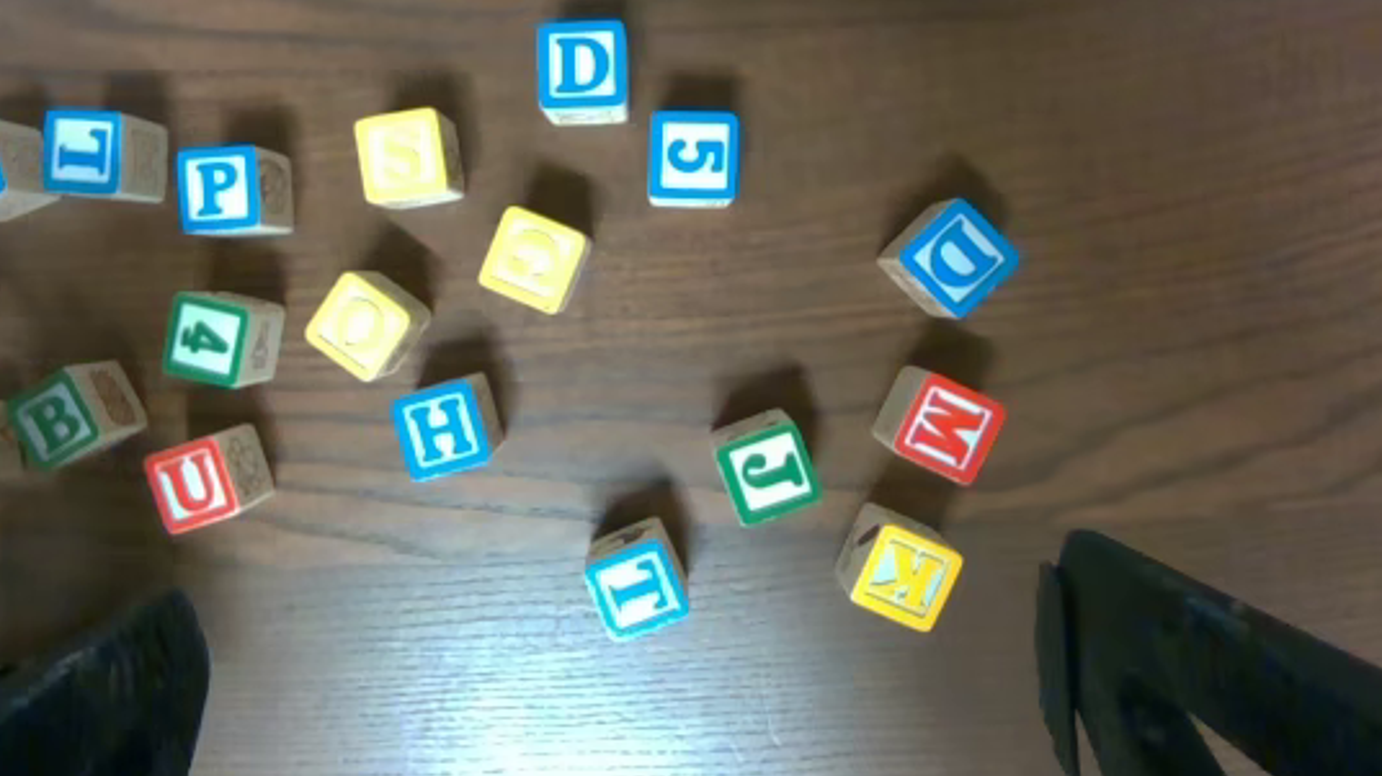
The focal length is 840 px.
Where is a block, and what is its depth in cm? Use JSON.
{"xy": [947, 261], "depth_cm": 28.2}
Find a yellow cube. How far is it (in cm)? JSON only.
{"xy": [540, 251], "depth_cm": 29.4}
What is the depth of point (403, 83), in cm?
32.6
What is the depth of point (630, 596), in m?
0.297
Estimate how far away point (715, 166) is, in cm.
28.8
